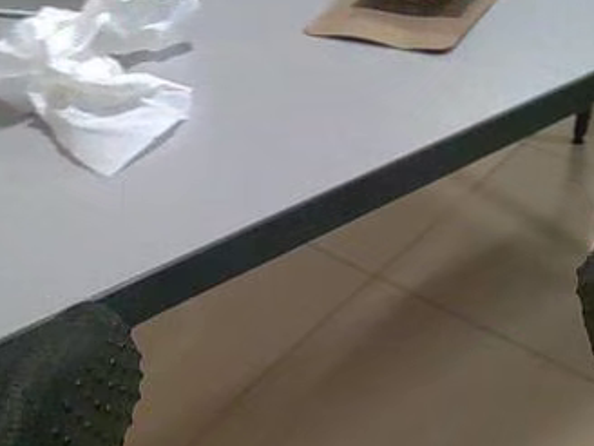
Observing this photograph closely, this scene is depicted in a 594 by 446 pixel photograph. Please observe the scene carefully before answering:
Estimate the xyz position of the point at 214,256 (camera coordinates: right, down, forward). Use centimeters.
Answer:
(-2.7, 1.1, 23.6)

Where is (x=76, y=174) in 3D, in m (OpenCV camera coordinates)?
(-0.080, -0.017, 0.270)

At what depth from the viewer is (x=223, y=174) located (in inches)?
10.33

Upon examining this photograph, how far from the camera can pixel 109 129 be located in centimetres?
27.1

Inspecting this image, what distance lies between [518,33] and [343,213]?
139 mm

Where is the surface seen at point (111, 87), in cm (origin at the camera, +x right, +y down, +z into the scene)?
(-6.9, -4.9, 27.5)

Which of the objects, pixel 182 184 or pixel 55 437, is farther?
pixel 182 184

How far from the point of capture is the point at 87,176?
26.8 centimetres

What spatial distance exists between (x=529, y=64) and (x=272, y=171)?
0.126 meters

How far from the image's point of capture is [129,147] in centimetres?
27.2

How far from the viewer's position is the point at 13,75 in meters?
0.286

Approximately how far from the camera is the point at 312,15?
36.2cm

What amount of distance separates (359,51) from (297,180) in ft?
0.321

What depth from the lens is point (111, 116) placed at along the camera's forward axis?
0.275 m

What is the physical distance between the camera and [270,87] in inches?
12.21

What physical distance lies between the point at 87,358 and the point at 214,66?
258mm

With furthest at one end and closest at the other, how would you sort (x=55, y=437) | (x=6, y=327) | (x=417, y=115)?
(x=417, y=115), (x=6, y=327), (x=55, y=437)

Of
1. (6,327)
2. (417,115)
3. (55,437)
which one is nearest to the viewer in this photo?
(55,437)

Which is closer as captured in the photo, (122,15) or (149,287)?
(149,287)

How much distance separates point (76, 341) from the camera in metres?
0.085

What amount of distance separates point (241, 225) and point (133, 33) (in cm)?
13.6

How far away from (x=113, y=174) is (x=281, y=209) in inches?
2.61
